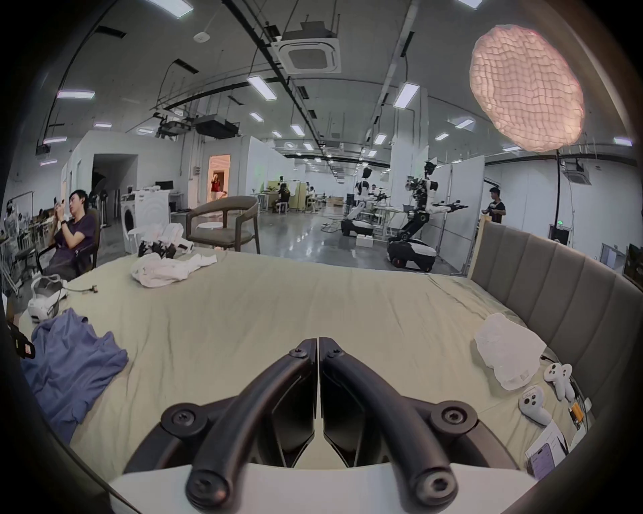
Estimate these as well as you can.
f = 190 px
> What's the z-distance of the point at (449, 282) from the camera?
~2.7 ft
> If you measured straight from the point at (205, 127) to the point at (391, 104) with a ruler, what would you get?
~20.8 ft
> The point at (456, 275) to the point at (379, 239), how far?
~5.9 ft
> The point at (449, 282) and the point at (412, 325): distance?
~1.7 ft
